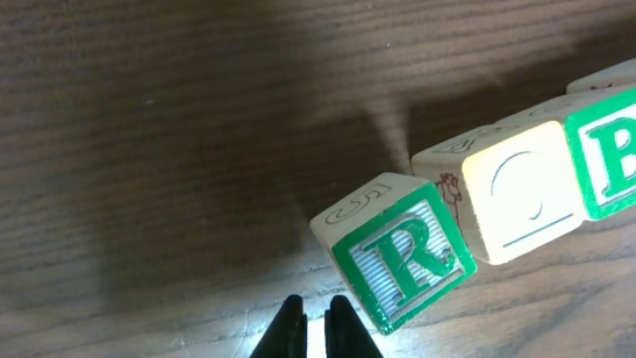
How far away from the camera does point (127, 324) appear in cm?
10.8

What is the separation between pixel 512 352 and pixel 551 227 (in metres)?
0.062

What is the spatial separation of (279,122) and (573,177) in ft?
0.265

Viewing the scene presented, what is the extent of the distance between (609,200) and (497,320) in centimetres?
5.6

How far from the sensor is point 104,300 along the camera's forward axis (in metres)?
0.106

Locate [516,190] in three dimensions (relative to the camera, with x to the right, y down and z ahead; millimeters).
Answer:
(50, 3, 95)

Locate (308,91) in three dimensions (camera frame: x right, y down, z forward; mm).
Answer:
(-3, -26, 113)

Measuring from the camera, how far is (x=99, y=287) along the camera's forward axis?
0.106 metres

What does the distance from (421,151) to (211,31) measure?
2.86 inches

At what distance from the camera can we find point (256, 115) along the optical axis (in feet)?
0.364

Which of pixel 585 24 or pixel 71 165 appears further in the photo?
pixel 585 24

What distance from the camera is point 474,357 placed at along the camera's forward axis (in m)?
0.132

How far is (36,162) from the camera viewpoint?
10.0cm

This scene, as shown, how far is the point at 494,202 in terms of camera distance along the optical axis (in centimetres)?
9.4

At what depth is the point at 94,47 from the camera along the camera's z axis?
0.332 feet

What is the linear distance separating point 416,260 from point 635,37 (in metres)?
0.120

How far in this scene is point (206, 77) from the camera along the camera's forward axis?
107mm

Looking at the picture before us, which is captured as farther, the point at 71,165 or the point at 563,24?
the point at 563,24

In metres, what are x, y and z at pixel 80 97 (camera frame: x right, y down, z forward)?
(-0.065, -0.022, 0.101)

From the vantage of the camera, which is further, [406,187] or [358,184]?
[358,184]

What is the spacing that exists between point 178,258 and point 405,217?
0.217 ft
